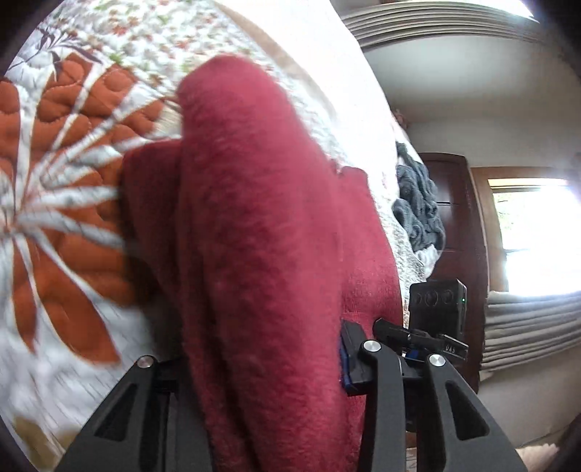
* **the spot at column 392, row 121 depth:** 97.6 centimeters.
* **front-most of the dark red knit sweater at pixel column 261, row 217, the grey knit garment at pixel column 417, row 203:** The dark red knit sweater.
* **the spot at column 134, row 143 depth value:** 8.1 centimeters.
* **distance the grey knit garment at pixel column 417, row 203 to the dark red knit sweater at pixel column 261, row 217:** 101.3 centimeters.
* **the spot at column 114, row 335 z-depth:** 6.8 centimeters.
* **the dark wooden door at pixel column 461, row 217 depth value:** 119.8 centimeters.
